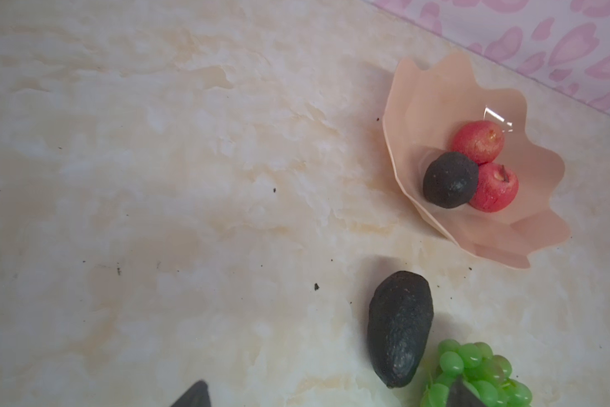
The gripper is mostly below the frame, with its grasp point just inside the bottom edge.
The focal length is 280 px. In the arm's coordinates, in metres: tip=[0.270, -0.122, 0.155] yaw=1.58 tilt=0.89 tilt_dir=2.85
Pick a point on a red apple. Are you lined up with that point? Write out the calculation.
Red apple: at (498, 183)
Where the gripper would land, going straight down: (258, 375)
Gap right in the picture: about 0.240 m
Gap up in the picture: about 0.180 m
Picture right, in the arm's axes = (cos(yaw), sin(yaw)) = (cos(1.58), sin(1.58)) = (-0.009, 1.000)
Picture up, in the arm's axes = (-sin(yaw), cos(yaw)) = (-1.000, -0.009)
Move = gap right * picture right + gap up * picture up = 0.240 * (-0.009, 1.000) + 0.180 * (-1.000, -0.009) = (-0.182, 0.238) m
Target = tip + move = (0.270, -0.122) + (-0.182, 0.238) = (0.088, 0.116) m
Distance to move = sqrt((-0.182)^2 + 0.238^2) = 0.300 m
Lined up (within 0.02 m)? 0.300 >= 0.02, so no
